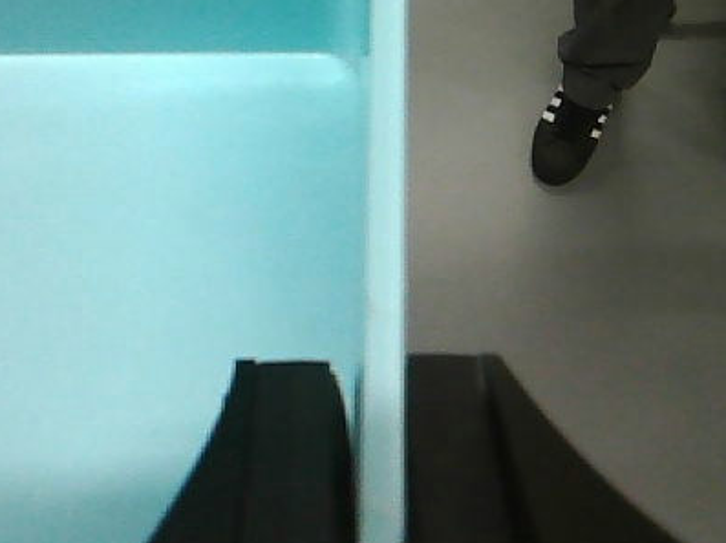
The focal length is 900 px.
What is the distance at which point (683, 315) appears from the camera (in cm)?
130.9

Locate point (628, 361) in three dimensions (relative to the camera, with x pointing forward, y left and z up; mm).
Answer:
(1275, -366, -122)

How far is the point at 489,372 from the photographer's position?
10.6 cm

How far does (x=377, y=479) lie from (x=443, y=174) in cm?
138.6

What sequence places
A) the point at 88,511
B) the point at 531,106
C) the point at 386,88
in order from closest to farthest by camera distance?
the point at 386,88, the point at 88,511, the point at 531,106

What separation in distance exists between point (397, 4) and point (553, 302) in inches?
48.74

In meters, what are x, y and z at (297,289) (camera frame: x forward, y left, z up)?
(0.238, 0.017, -0.005)

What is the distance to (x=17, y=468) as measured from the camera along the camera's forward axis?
0.760 ft

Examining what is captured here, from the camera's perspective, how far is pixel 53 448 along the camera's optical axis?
0.765 feet

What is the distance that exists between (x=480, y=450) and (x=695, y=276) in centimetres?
133.2

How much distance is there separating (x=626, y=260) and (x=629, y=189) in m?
0.14

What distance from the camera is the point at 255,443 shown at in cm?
9.6

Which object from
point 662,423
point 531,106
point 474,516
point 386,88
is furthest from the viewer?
point 531,106

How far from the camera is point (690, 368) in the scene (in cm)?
126.9

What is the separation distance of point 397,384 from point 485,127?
1.45 metres

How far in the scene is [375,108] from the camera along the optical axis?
12.1 cm

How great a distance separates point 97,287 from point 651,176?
1322 millimetres

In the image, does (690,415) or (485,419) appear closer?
(485,419)

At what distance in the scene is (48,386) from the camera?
0.781 feet

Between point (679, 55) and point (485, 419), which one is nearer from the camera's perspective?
point (485, 419)

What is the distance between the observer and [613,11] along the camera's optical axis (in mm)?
1252

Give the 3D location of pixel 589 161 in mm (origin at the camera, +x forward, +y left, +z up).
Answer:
(1455, -366, 178)

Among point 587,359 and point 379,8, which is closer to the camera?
point 379,8
